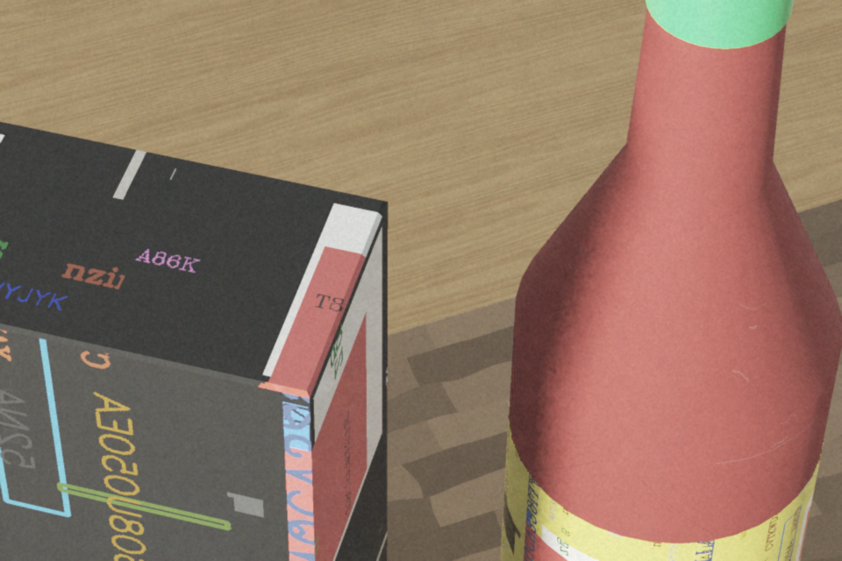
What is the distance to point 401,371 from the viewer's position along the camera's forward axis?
0.839m

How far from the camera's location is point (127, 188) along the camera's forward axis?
0.499m

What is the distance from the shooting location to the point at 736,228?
0.561m

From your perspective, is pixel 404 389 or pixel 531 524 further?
pixel 404 389

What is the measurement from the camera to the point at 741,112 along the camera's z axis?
0.539 m

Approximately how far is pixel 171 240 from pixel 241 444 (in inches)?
1.62

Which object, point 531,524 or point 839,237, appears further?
point 839,237

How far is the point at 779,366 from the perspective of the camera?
0.580 meters

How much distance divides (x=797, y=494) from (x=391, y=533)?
20.5 cm

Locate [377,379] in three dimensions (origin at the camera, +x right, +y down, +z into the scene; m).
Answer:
(-0.009, 0.020, 0.526)

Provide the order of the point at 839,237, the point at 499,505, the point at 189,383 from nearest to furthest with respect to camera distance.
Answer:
the point at 189,383, the point at 499,505, the point at 839,237

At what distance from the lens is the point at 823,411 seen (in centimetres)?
60.2

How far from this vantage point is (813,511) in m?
0.803

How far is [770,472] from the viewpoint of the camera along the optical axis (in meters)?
0.597

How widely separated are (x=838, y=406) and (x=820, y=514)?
0.044 meters

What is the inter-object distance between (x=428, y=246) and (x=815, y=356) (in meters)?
1.589

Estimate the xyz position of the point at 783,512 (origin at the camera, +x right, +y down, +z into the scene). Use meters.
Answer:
(0.085, 0.054, 0.615)

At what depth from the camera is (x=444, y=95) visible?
90.44 inches

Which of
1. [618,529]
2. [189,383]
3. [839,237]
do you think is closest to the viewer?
[189,383]

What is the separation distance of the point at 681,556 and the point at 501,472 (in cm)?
20.4

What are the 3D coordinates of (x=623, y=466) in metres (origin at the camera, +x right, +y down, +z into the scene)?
(0.046, 0.042, 0.591)

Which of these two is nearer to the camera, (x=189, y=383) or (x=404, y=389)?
(x=189, y=383)
